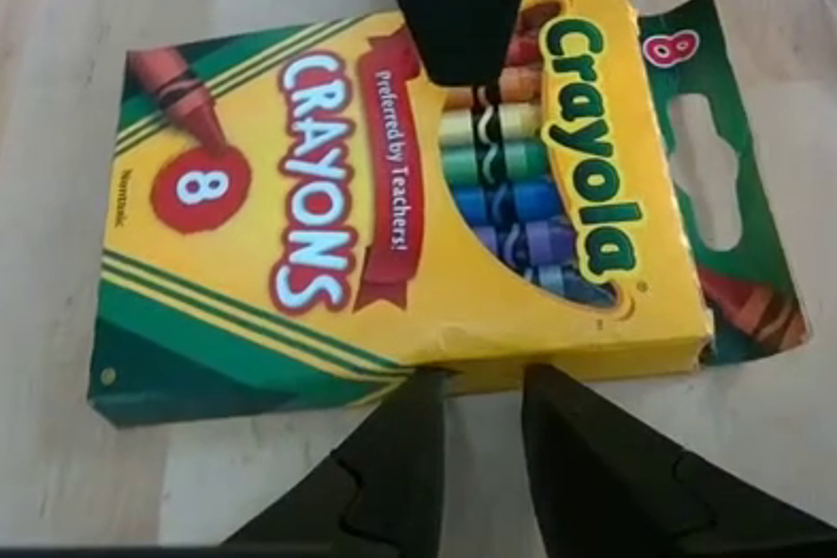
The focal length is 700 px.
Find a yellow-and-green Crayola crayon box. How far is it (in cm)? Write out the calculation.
Position in the image: (378, 224)
Opposite edges: (105, 231), (667, 175)
Size in pixels = √((667 - 105)² + (231 - 175)²) = 565 px
Actual size ≈ 9.4 cm
Depth = focal length × actual size / size in pixels = 700 × 9.4 / 565 = 11.6 cm
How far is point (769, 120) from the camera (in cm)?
12.3
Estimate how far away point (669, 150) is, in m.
0.122
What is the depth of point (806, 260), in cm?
11.2
